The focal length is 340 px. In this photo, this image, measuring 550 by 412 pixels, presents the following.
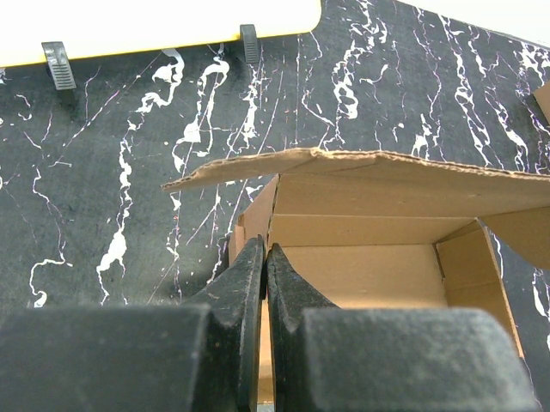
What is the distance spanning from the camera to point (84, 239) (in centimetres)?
22.2

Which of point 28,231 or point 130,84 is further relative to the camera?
point 130,84

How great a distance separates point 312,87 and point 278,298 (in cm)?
28.3

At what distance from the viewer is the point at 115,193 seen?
238mm

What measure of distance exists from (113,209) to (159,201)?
3.2 cm

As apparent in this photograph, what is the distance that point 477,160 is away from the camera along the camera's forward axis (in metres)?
0.356

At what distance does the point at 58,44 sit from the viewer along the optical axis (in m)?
0.223

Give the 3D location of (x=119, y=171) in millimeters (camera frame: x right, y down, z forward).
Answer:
(-109, -27, 245)

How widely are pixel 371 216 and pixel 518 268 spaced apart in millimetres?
211

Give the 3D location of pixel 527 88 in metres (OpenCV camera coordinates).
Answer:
(0.335, -0.155, 0.431)

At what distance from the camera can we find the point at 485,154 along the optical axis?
36.3 centimetres

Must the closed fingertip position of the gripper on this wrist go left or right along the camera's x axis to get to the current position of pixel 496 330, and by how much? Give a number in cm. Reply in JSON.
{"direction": "right", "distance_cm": 2.4}

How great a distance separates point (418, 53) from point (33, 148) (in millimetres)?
402

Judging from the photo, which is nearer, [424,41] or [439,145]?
[439,145]

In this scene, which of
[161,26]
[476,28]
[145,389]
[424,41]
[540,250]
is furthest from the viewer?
[476,28]

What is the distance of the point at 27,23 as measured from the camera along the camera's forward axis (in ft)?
0.742

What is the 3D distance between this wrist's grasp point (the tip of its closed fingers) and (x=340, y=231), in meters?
0.100

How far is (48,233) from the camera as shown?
21.7 centimetres

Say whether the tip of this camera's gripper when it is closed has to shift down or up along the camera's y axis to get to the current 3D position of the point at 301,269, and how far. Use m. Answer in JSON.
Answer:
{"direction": "down", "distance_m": 0.027}

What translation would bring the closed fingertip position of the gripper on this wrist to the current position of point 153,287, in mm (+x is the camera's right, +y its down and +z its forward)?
(-75, 34, 75)

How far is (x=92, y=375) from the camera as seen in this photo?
0.097 feet

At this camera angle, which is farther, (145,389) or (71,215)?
(71,215)

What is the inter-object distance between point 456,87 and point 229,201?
1.031 ft

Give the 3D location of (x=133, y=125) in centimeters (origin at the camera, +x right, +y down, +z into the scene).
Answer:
(-10.5, -6.4, 26.1)

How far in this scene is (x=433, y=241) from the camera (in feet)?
0.932

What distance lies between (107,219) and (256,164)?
0.521 feet

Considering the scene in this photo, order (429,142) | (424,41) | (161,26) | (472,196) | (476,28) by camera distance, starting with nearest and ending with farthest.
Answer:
(472,196), (161,26), (429,142), (424,41), (476,28)
